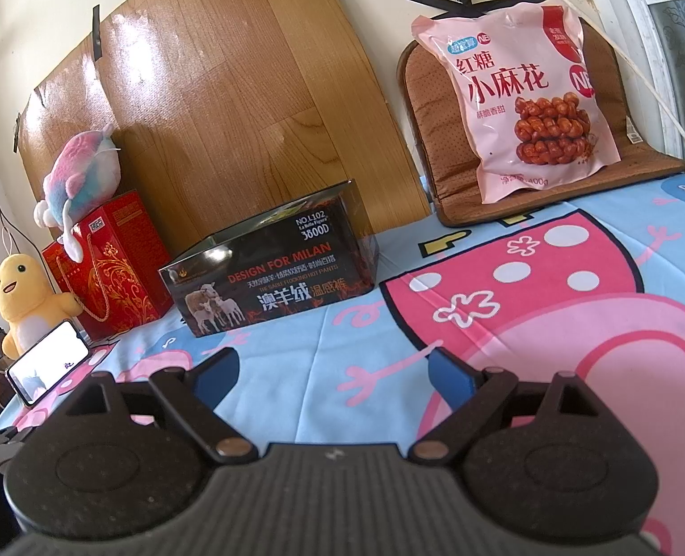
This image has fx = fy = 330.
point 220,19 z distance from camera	333 mm
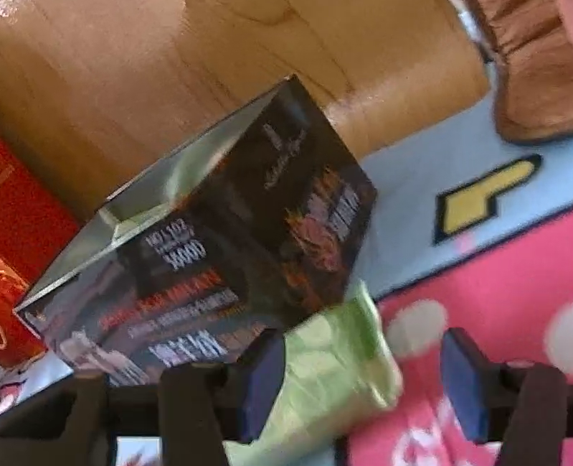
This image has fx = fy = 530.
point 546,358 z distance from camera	139 mm
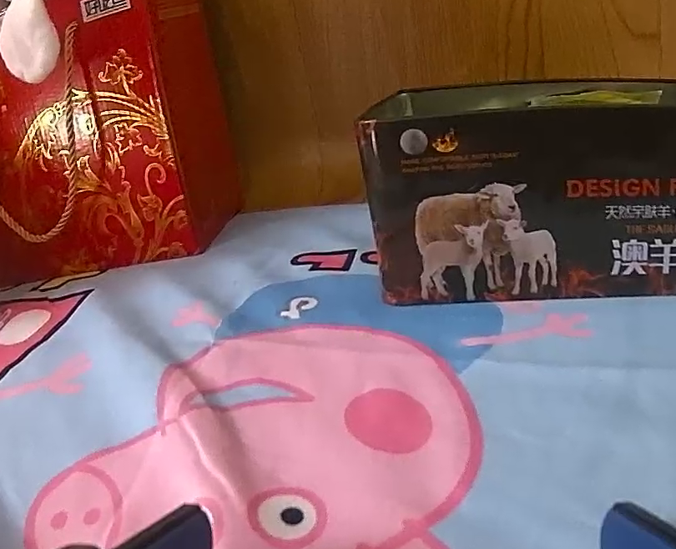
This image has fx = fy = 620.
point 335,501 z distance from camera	169 mm
